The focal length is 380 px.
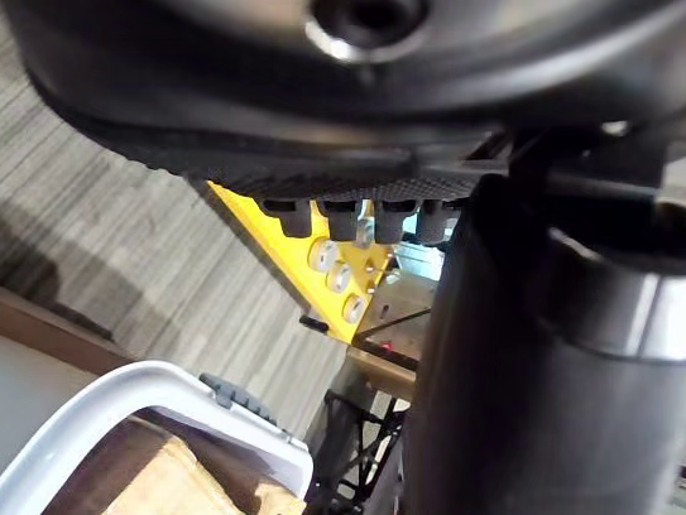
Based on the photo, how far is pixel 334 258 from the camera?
1082mm

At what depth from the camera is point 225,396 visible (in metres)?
0.354

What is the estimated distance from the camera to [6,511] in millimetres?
210

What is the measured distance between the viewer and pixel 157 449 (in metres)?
0.268

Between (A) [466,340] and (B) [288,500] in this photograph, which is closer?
(A) [466,340]

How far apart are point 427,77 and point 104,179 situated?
80.0cm

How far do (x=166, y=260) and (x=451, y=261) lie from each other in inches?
35.38

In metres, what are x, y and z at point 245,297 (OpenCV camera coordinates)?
(-0.288, 0.121, 1.141)

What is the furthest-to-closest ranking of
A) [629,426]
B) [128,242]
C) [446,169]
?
[128,242]
[446,169]
[629,426]

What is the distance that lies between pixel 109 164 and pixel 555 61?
809 mm

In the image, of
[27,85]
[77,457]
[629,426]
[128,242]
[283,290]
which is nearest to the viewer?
[629,426]

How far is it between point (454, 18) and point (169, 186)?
0.875 m

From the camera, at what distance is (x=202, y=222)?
92.3cm

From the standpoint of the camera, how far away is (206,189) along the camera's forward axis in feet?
2.965

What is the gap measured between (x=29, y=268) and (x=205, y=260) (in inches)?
14.03

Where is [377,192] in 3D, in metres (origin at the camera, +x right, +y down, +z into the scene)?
(0.008, -0.015, 0.086)

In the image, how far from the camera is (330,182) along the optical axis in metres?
0.075

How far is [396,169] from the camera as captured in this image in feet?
0.206

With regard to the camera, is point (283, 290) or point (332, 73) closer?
point (332, 73)

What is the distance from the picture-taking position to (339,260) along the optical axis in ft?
3.646

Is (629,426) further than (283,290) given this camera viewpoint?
No

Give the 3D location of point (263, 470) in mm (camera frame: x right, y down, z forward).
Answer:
(-76, 206, 365)

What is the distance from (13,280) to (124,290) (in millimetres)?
190
